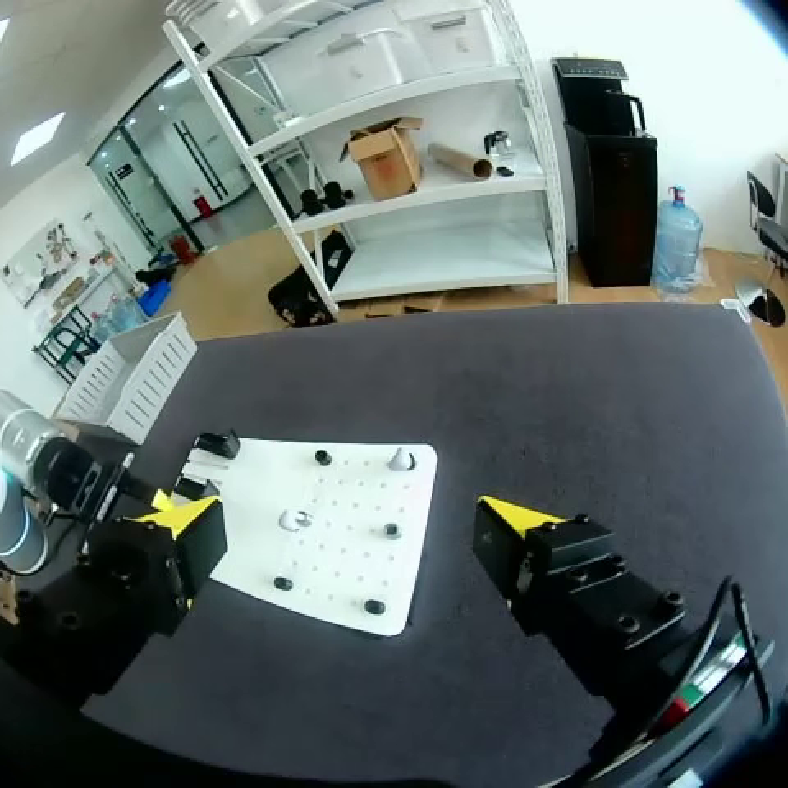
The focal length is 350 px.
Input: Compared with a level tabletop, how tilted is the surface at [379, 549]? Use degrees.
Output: 0
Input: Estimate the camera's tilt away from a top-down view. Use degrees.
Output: 42
